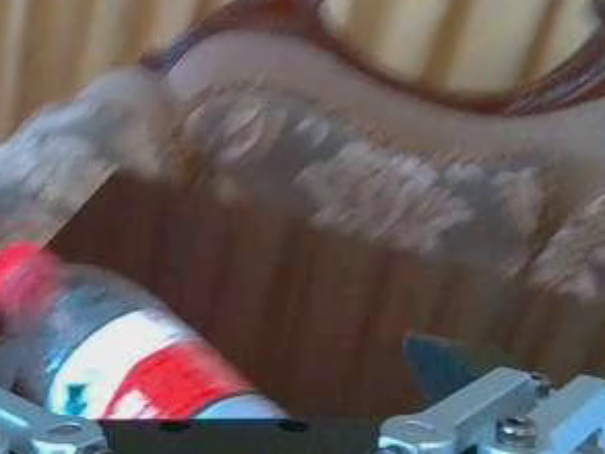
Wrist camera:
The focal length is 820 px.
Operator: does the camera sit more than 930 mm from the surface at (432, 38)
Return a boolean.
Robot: True
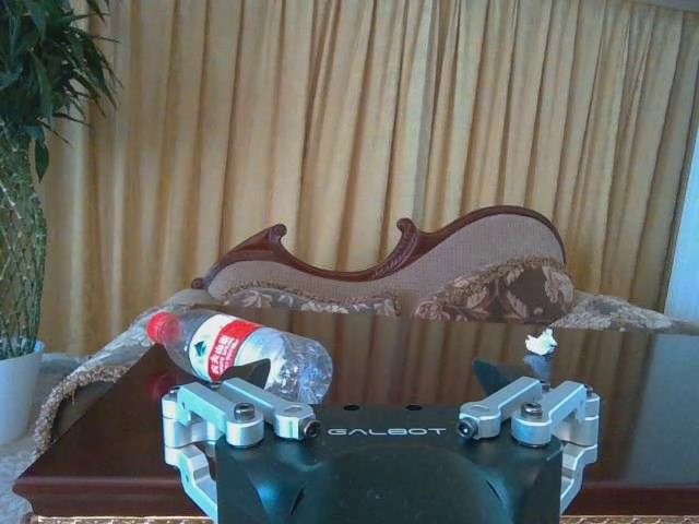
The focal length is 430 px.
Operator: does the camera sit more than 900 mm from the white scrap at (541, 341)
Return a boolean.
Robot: False
